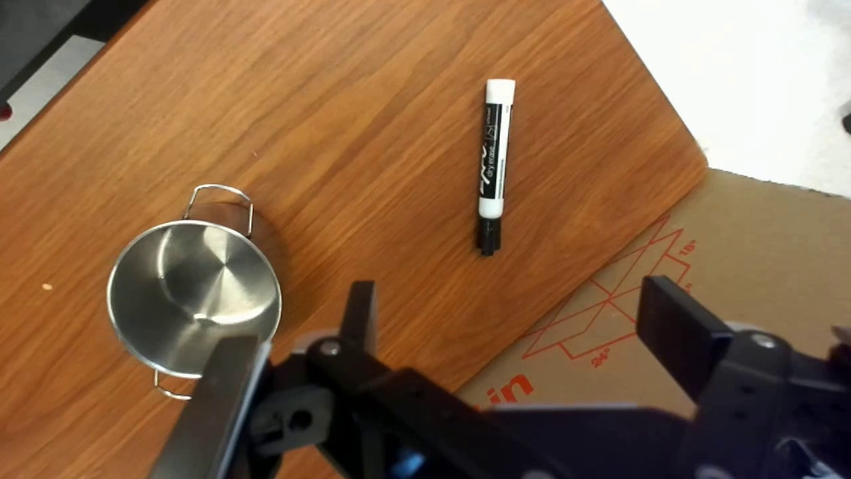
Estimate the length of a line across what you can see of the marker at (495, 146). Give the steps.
True span ≈ 12.2 cm
Edges: (487, 256), (501, 79)
Span in pixels = √((501 − 487)² + (256 − 79)²) = 178 px
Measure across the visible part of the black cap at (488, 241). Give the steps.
True span ≈ 2.7 cm
Edges: (488, 218), (488, 255)
Span in pixels = 255 − 218 = 37 px
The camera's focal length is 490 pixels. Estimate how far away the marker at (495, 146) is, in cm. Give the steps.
Distance from the camera = focal length × true span / span in pixels = 490 × 12.2 / 178 = 33.6 cm
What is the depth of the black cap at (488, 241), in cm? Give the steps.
Distance from the camera = focal length × true span / span in pixels = 490 × 2.7 / 37 = 35.8 cm
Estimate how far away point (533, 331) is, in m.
0.389
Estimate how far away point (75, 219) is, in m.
0.323
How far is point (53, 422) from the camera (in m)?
0.356
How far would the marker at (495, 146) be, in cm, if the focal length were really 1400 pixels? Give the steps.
Distance from the camera = focal length × true span / span in pixels = 1400 × 12.2 / 178 = 96.0 cm
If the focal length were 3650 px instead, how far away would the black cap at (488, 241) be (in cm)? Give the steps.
Distance from the camera = focal length × true span / span in pixels = 3650 × 2.7 / 37 = 266.4 cm
